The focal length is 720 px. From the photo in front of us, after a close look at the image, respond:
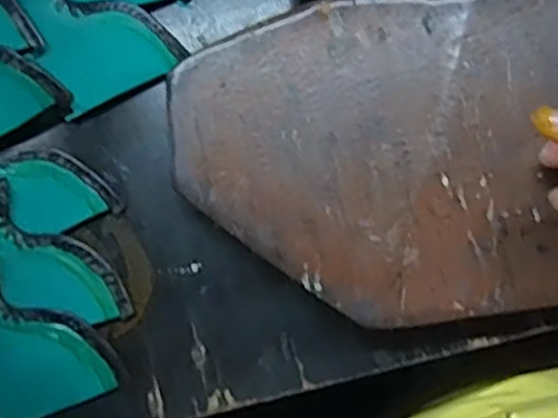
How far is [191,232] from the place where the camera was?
40.5cm

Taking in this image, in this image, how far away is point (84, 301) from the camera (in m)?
0.398

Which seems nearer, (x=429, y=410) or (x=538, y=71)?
(x=538, y=71)

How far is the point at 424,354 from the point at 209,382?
0.374 feet

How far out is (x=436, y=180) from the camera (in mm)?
374

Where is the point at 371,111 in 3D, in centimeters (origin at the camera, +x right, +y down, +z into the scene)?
(5.0, -5.2, 38.0)

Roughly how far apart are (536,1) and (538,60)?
3.3 centimetres

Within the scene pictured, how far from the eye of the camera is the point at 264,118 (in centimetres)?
38.5

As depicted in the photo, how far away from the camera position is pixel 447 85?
37.6cm

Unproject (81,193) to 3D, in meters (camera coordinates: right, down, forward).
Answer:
(-0.105, -0.010, 0.402)

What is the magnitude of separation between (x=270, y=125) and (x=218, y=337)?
0.116 meters

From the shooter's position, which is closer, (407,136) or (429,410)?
(407,136)

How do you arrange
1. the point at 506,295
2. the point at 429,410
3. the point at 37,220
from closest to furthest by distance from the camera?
the point at 506,295 < the point at 37,220 < the point at 429,410

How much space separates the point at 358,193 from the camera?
37.8 centimetres

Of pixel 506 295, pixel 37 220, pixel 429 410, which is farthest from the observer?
pixel 429 410

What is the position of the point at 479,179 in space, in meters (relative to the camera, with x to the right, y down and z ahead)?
(0.105, -0.015, 0.371)

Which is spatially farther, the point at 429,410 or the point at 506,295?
the point at 429,410

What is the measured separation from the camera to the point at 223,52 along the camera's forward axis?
1.279 feet

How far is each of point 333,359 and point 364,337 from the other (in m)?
0.020

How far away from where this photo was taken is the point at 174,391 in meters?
0.398

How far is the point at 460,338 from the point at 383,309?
0.051m

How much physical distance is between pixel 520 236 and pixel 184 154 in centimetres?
18.1

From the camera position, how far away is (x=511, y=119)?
1.213ft
